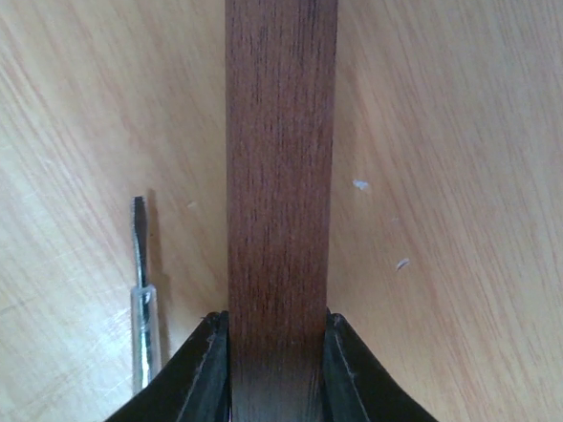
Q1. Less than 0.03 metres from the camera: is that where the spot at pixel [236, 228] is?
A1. No.

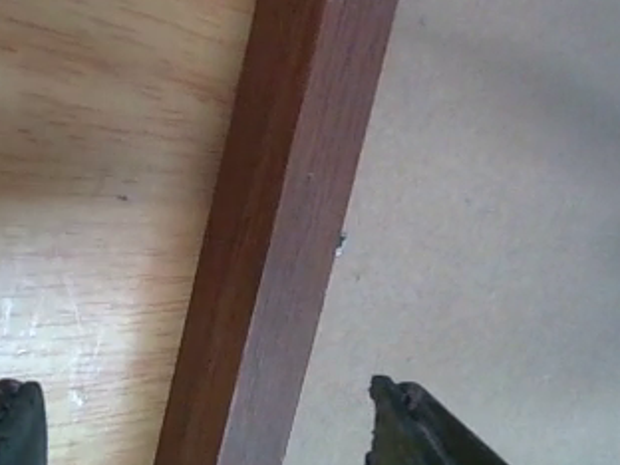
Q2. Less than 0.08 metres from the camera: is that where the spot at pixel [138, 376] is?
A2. No.

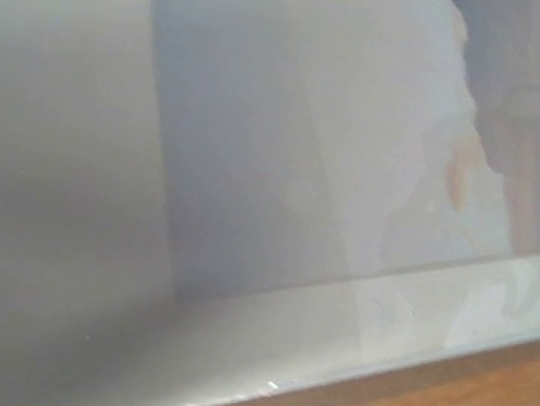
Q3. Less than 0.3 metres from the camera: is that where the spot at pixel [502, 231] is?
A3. Yes.

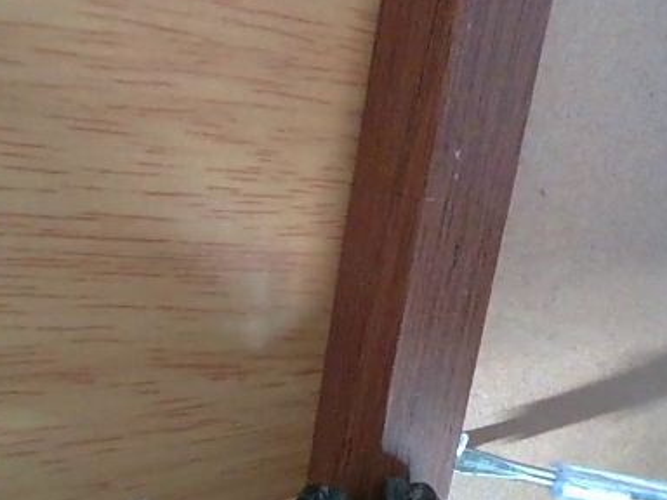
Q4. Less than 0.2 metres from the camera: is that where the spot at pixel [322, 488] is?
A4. Yes.

